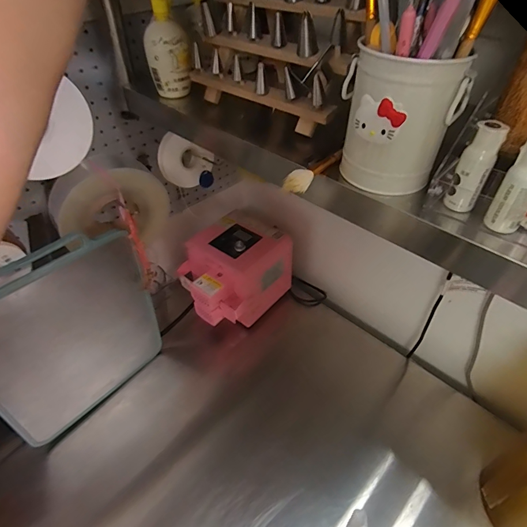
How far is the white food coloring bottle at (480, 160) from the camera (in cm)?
29.6
